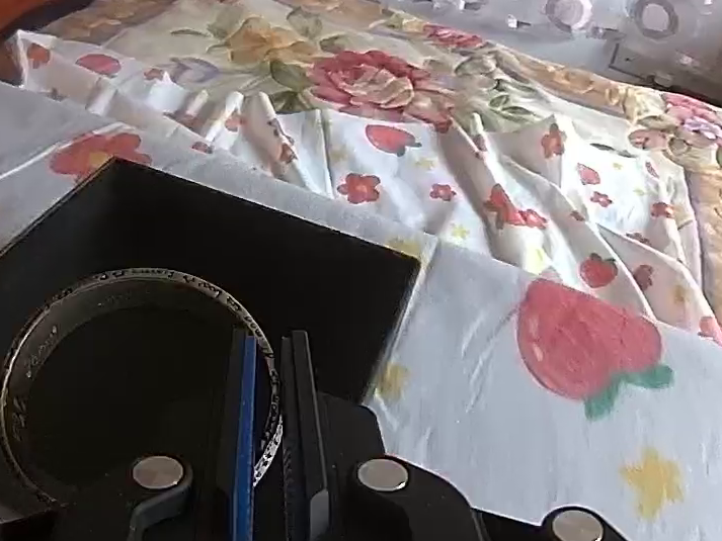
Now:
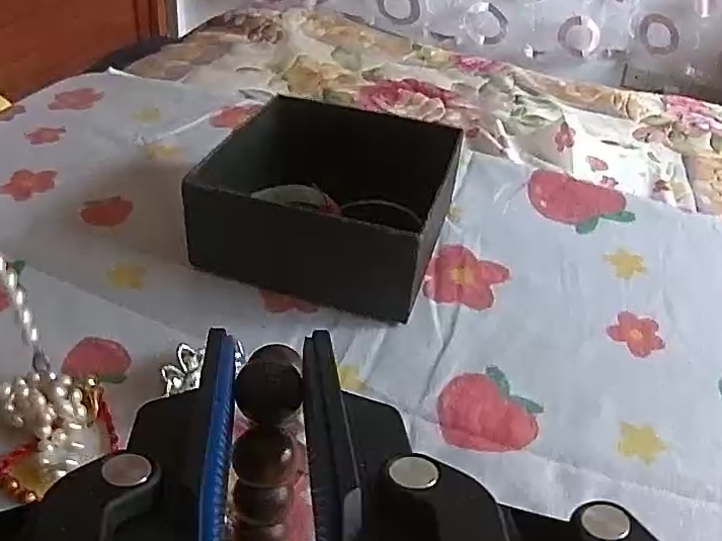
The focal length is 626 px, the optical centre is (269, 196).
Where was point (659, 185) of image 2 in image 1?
[659, 209]
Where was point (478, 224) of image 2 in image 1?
[428, 408]
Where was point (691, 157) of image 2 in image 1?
[694, 173]
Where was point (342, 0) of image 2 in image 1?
out of view
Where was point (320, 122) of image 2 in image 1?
[173, 219]
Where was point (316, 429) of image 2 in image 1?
on the gripper
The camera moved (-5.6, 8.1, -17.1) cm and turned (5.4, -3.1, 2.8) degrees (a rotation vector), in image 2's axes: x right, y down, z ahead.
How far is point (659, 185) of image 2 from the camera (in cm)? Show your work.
In image 1: (659, 209)
Lens distortion: too large to triangulate
Depth by eye ≈ 92.5 cm
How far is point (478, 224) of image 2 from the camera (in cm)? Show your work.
In image 1: (428, 408)
Lens distortion: too large to triangulate
Depth by eye ≈ 38.4 cm
